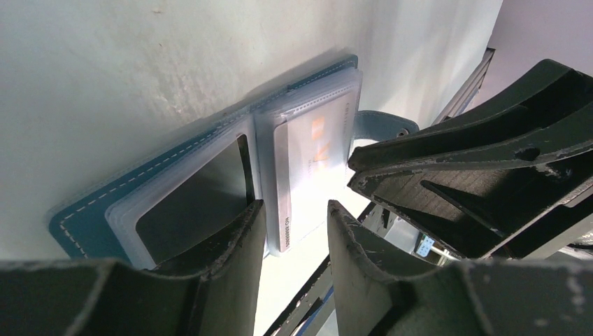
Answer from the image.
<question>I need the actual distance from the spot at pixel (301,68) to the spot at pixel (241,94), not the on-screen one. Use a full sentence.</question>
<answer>A string stretched from the spot at pixel (301,68) to the spot at pixel (241,94) would measure 3.7 centimetres.</answer>
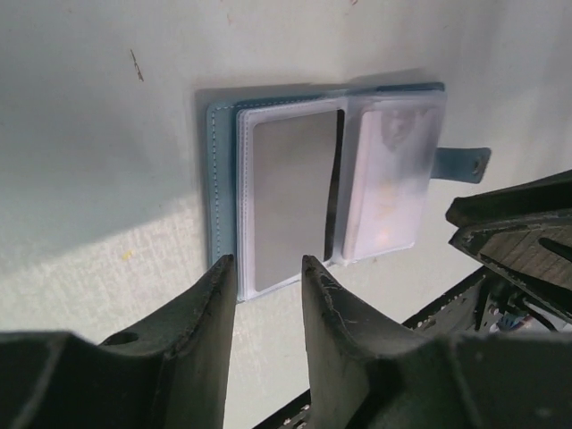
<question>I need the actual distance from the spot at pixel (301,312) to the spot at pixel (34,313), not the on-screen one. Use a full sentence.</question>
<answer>A string stretched from the spot at pixel (301,312) to the spot at pixel (34,313) would measure 14.7 centimetres.</answer>
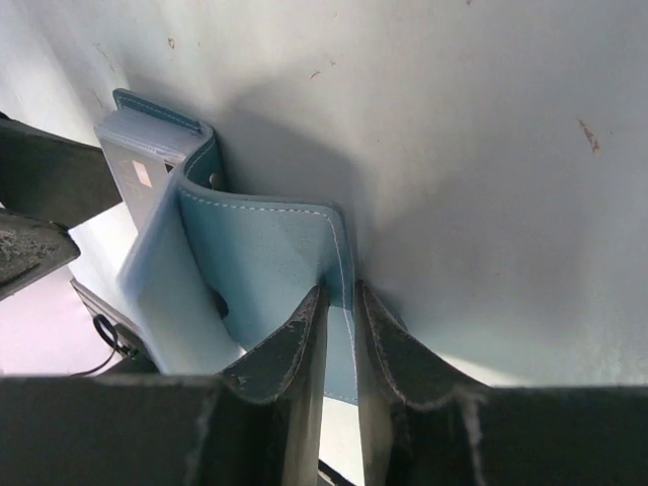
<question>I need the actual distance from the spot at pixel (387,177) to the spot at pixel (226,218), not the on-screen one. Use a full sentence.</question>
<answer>A string stretched from the spot at pixel (387,177) to the spot at pixel (226,218) would measure 6.1 centimetres.</answer>
